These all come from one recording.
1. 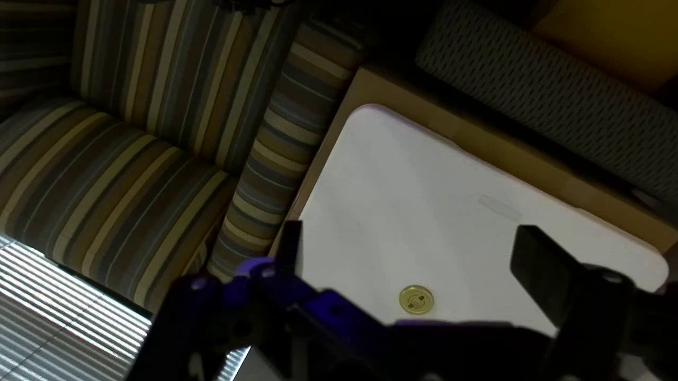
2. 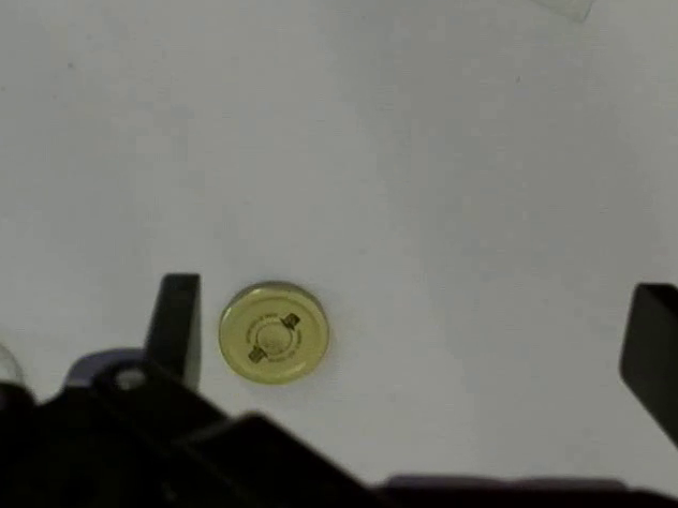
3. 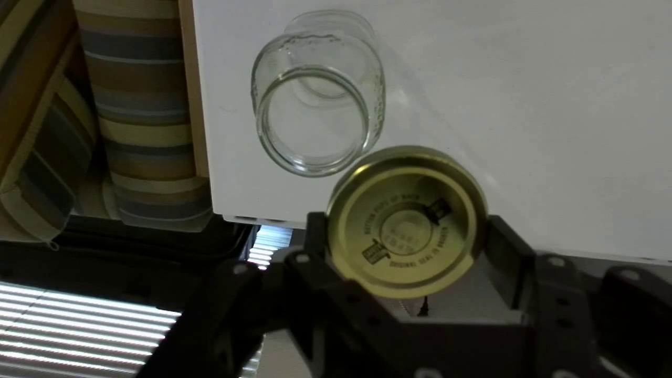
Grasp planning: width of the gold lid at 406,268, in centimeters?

Close to 6.2cm.

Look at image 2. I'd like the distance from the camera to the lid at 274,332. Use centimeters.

The depth is 46.3cm.

